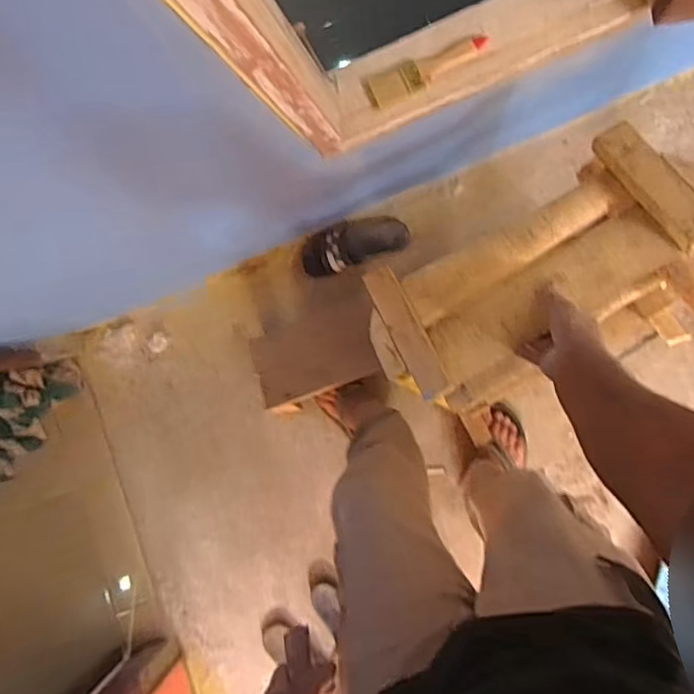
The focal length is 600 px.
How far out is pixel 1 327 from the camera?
3.786 feet

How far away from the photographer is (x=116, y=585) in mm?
1477

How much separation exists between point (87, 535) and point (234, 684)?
0.460 metres

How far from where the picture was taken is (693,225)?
66.7cm

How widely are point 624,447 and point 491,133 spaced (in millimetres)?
743

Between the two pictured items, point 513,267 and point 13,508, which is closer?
point 513,267

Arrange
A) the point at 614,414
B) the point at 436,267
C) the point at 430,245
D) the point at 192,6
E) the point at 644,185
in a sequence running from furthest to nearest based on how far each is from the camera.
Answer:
the point at 430,245 > the point at 436,267 > the point at 644,185 > the point at 614,414 > the point at 192,6

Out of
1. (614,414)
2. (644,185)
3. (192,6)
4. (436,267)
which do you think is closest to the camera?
(192,6)

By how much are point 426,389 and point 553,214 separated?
28.6 centimetres

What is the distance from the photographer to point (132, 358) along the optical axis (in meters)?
1.452

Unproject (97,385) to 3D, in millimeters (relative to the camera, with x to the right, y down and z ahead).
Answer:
(-586, 69, 1451)

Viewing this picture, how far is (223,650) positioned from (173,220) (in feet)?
3.137

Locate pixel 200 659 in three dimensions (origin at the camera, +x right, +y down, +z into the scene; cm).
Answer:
(-31.9, 65.7, 146.0)

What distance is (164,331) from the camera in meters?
1.446

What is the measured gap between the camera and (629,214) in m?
0.725

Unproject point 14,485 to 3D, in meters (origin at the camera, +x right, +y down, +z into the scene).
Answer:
(-0.771, 0.296, 1.479)

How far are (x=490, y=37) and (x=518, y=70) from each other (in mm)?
70

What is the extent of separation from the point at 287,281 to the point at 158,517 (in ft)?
2.032

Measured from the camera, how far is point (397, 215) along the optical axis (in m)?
1.341

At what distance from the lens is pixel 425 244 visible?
136.9 cm

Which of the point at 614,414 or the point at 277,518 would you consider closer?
the point at 614,414

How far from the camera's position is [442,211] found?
1325 mm

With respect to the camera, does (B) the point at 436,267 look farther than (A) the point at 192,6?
Yes
